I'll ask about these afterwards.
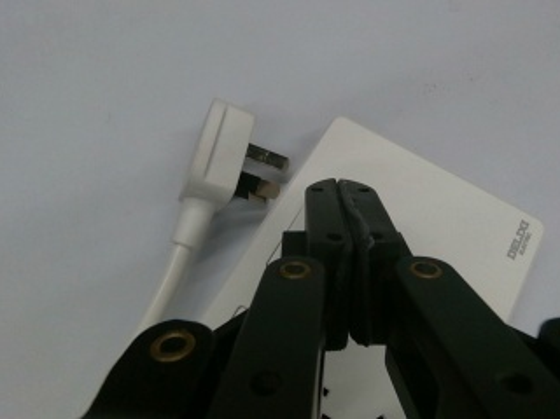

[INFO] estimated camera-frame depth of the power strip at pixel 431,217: 12.8 cm
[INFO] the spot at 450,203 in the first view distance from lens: 12.9 cm
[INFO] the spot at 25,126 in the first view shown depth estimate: 17.9 cm
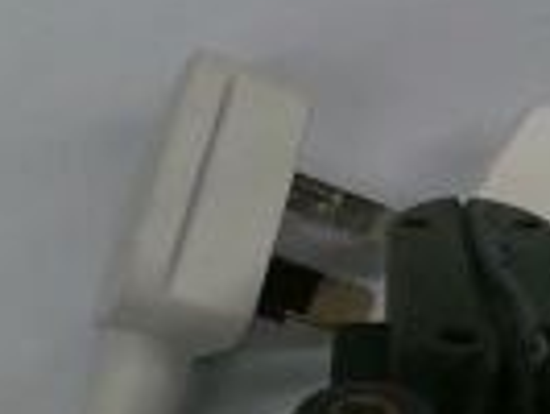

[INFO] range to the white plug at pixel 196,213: 11.0 cm
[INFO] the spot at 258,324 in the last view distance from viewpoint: 13.9 cm
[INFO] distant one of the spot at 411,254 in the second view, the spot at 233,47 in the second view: the spot at 233,47 in the second view
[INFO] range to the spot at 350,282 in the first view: 8.2 cm
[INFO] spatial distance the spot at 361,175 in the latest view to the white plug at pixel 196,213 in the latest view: 4.4 cm
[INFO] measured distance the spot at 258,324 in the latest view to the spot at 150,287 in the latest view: 3.5 cm
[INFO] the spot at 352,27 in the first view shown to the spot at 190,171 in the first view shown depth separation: 5.8 cm
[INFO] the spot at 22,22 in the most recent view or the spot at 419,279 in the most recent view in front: the spot at 419,279 in the most recent view
